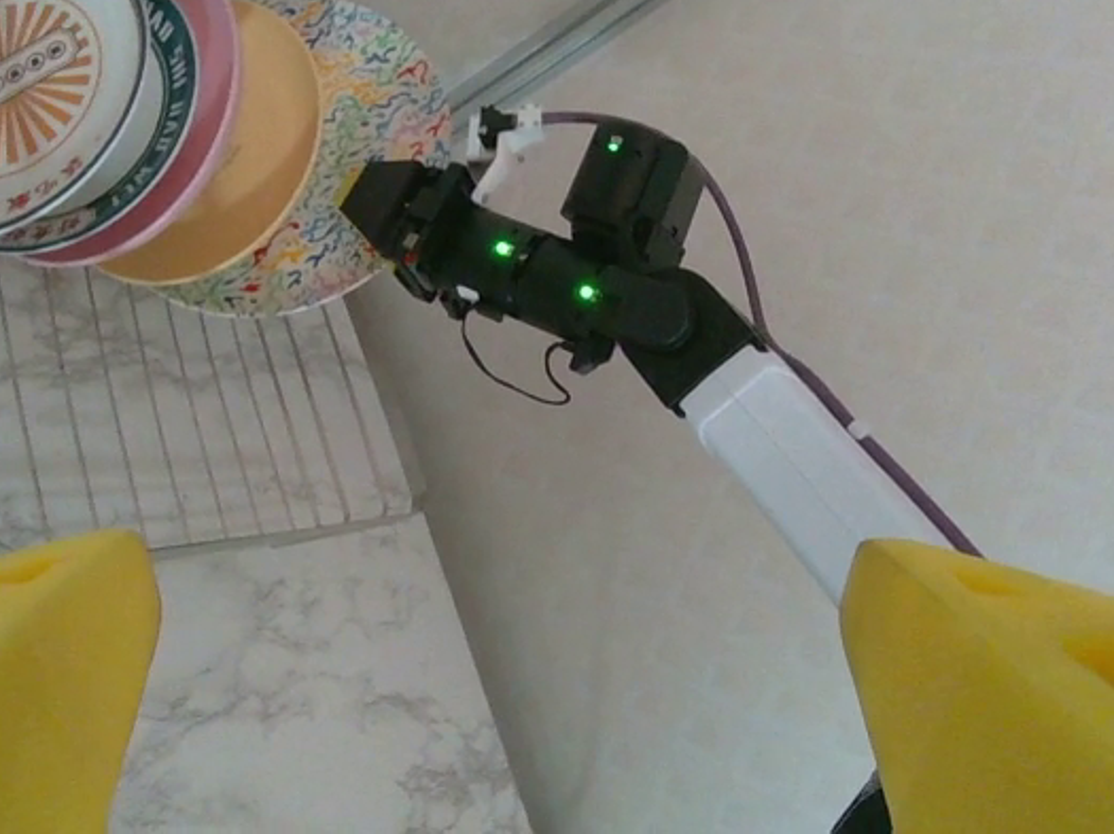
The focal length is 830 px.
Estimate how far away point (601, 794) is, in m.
0.710
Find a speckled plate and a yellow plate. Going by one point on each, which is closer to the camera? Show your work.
Speckled plate: at (389, 111), depth ≈ 58.7 cm
Yellow plate: at (255, 187), depth ≈ 51.0 cm
Comparison: 51.0 < 58.7
Closer: yellow plate
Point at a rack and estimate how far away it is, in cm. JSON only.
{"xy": [49, 404], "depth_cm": 48.7}
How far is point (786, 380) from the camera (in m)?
0.397
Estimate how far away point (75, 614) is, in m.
0.079
